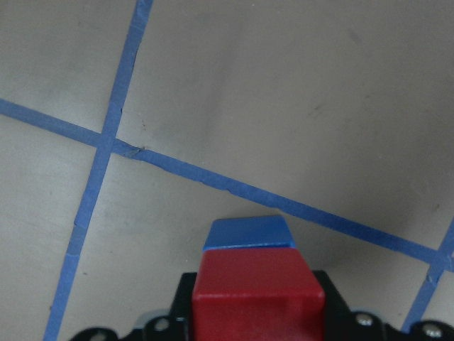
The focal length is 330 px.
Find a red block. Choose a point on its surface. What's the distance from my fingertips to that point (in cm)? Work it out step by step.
Where the fingertips would meet: at (253, 291), depth: about 16.0 cm
Red block: at (254, 294), depth: about 12.5 cm
Forward = object depth - fingertip depth = 12.5 - 16.0 = -3.5 cm
Right of the fingertips: about -0.2 cm
Down from the fingertips: about -1.2 cm
Total distance = sqrt(forward^2 + right^2 + down^2) = sqrt((-3.5)^2 + (-0.2)^2 + (-1.2)^2) = 3.7 cm
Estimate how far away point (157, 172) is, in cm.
22.1
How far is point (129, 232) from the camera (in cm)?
22.8
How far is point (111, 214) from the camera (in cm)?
22.7
